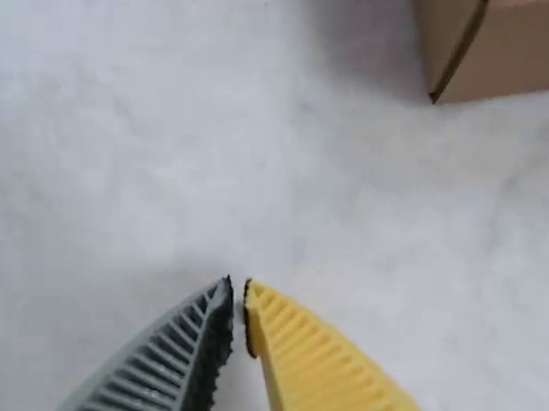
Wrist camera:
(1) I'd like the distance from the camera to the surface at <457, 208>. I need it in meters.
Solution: approximately 0.153 m
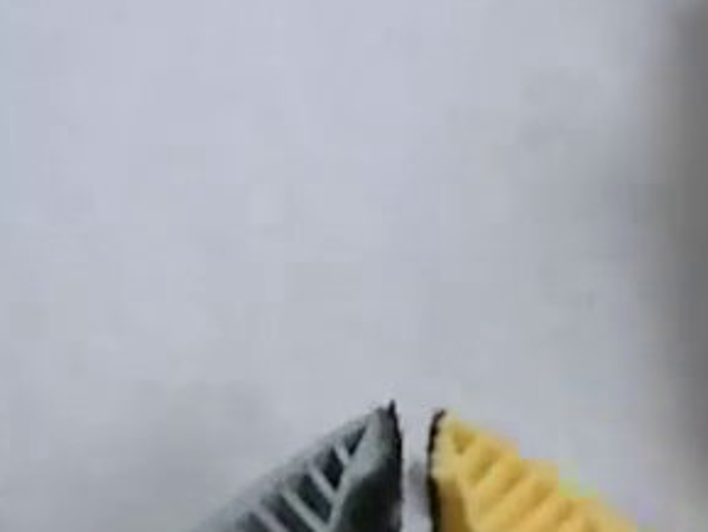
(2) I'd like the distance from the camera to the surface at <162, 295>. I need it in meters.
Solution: approximately 0.231 m
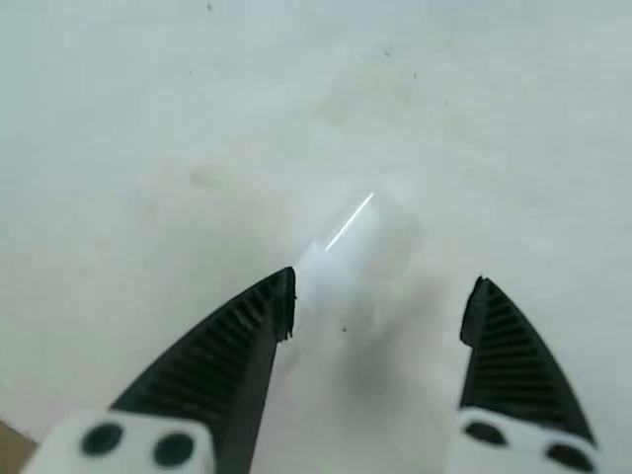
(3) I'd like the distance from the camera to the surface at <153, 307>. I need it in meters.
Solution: approximately 0.190 m
